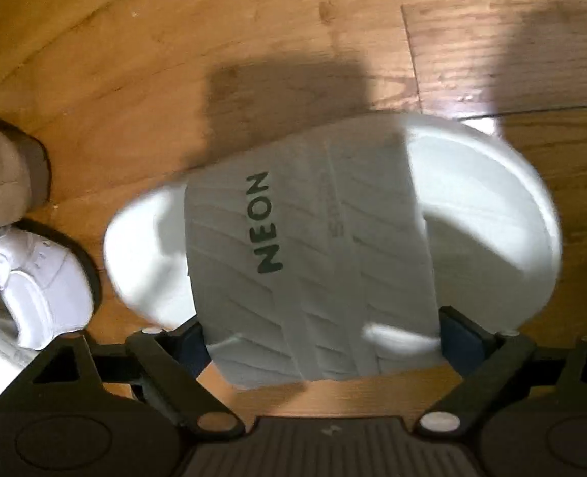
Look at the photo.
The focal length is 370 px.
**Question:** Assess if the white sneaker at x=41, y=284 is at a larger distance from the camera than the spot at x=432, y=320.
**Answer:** yes

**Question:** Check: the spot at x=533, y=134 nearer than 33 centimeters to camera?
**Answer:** yes

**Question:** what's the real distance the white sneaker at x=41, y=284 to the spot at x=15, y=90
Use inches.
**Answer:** 7.1

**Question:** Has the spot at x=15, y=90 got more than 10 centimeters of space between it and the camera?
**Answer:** yes

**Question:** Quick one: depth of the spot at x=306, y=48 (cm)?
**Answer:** 18.6

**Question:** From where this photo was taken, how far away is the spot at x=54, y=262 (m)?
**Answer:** 0.254

